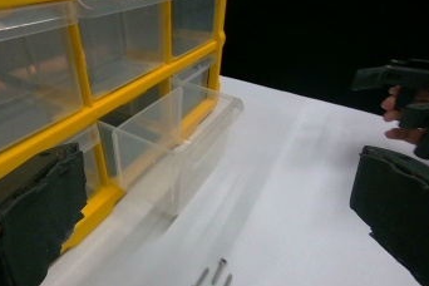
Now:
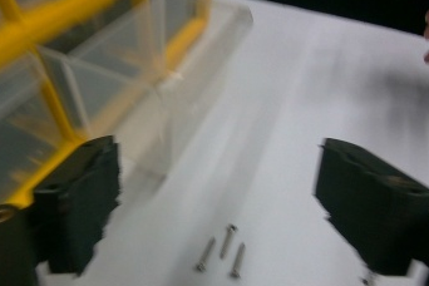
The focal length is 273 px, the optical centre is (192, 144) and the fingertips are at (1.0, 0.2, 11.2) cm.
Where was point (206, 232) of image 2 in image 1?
[202, 263]
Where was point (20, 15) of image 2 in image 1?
[92, 102]
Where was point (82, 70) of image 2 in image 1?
[123, 135]
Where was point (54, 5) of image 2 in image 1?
[111, 95]
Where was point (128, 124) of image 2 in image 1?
[149, 176]
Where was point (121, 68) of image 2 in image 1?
[147, 135]
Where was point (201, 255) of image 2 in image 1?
[196, 280]
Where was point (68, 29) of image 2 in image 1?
[117, 110]
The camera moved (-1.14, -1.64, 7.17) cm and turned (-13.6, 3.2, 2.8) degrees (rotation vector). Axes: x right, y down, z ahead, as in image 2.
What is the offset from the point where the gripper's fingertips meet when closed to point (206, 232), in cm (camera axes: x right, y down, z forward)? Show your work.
In image 1: (202, 263)
Lens distortion: small
With the camera's turn undone = (202, 263) rotated by (13.6, -3.2, -2.8) degrees = (190, 192)
Shift in y = 192 − 232 = -40 px
Pixels from centre = 192 − 144 = 48 px
Depth = (focal length × move down − pixels from centre × move ahead) ÷ shift = (273 × (-1.64) − 48 × 7.17) ÷ (-40) = (-447.72 − 344.16) ÷ (-40) = -791.88 ÷ (-40) = 19.8 cm
Right of the camera = (x − centre x) × depth ÷ focal length = (206 − 192) × 19.8 ÷ 273 = 1.0 cm
Down from the camera = (y − centre y) × depth ÷ focal length = (232 − 144) × 19.8 ÷ 273 = 6.4 cm
Offset = (right, down, depth) − fingertips = (1.0, 6.4, 19.8) − (1.0, 0.2, 11.2) = (0.0, 6.2, 8.6) cm
Between the fingers? no
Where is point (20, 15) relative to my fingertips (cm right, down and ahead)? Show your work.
In image 1: (92, 102)
Lens distortion: small
With the camera's turn undone = (92, 102) rotated by (13.6, -3.2, -2.8) degrees = (63, 36)
Shift in x = 63 − 20 = 43 px
Pixels from centre = 63 − 192 = -129 px
Depth = (focal length × move right − pixels from centre × move ahead) ÷ shift = (273 × (-1.14) − (-129) × 7.17) ÷ 43 = (-311.22 − (-924.93)) ÷ 43 = 613.71 ÷ 43 = 14.3 cm
Right of the camera = (x − centre x) × depth ÷ focal length = (20 − 192) × 14.3 ÷ 273 = -9.0 cm
Down from the camera = (y − centre y) × depth ÷ focal length = (15 − 144) × 14.3 ÷ 273 = -6.8 cm
Offset = (right, down, depth) − fingertips = (-9.0, -6.8, 14.3) − (1.0, 0.2, 11.2) = (-10.0, -7.0, 3.1) cm
Between the fingers? no
